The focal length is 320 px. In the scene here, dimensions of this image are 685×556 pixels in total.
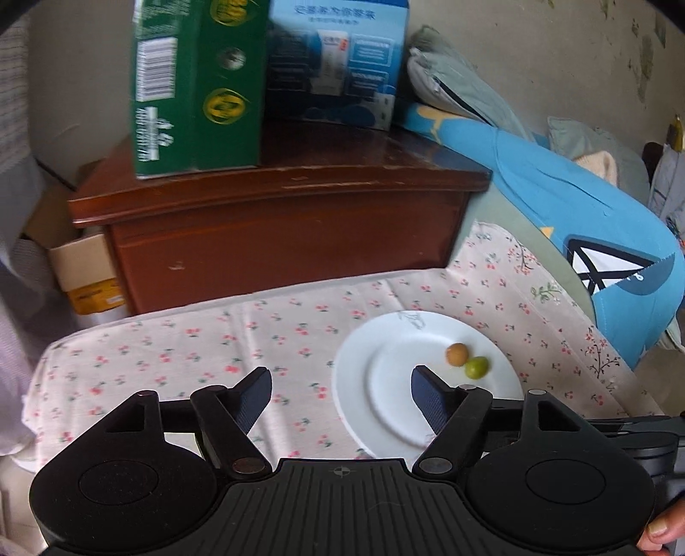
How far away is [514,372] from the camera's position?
31.6 cm

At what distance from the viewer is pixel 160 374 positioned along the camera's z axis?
0.276 meters

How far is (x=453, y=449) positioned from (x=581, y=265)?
33.1 cm

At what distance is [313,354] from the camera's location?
32.5 centimetres

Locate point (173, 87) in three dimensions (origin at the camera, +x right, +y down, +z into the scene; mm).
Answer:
(-133, -164, 185)

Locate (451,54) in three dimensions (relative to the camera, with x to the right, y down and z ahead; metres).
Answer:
(0.218, -0.484, 0.478)

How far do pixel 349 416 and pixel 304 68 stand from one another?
50.4cm

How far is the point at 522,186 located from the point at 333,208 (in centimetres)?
23.9

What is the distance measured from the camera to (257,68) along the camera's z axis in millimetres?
201

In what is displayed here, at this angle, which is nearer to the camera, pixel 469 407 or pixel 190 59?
pixel 469 407

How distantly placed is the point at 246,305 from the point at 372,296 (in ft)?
0.518

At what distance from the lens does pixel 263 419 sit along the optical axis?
263 mm

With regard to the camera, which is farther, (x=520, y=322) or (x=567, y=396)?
(x=520, y=322)

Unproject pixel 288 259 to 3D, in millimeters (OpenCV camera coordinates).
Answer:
(-61, -41, 357)

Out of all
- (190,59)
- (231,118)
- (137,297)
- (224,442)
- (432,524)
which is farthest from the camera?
(137,297)

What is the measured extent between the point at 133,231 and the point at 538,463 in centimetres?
32.8

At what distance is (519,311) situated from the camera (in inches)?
14.75

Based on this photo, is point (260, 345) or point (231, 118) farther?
point (260, 345)

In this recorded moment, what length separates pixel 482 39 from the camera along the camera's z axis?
59.5 cm

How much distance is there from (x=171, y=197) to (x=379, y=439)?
0.899 feet

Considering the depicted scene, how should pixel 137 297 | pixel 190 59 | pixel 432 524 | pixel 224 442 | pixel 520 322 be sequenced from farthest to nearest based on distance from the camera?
1. pixel 520 322
2. pixel 137 297
3. pixel 190 59
4. pixel 224 442
5. pixel 432 524

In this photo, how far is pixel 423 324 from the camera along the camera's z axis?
365 millimetres

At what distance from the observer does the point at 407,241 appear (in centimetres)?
41.8
